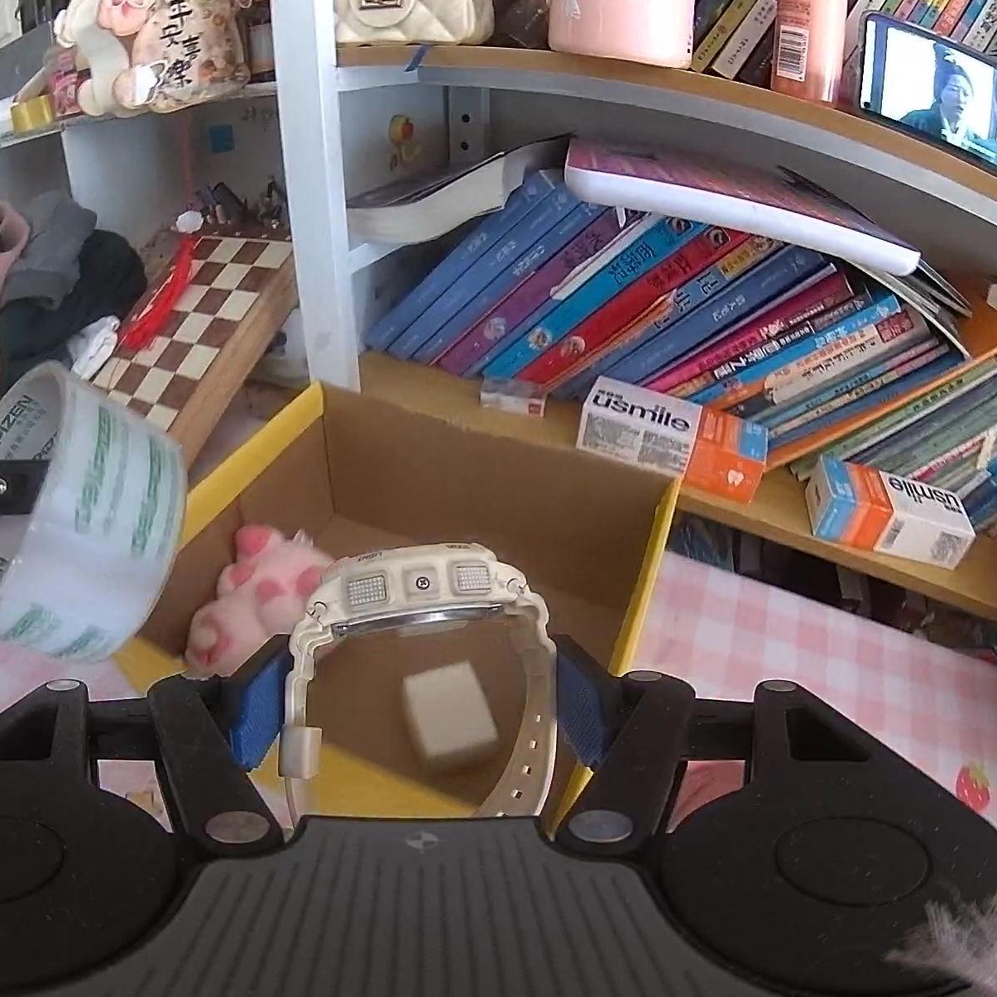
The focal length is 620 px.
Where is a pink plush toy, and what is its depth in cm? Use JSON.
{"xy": [275, 571], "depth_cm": 33.9}
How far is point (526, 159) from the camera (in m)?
0.397
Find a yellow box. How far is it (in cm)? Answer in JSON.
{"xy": [366, 474], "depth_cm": 43.3}
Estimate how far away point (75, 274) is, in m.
0.526
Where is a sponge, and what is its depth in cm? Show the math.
Location: (449, 721)
Edges: (409, 729), (488, 705)
Apparent size = √((488 − 409)² + (729 − 705)²) = 83 px
Real size ≈ 4.4 cm
Distance = focal length × real size / apparent size = 620 × 4.4 / 83 = 32.9 cm
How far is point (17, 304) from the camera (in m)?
0.495
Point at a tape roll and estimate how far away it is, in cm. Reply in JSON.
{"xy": [68, 582], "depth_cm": 15.1}
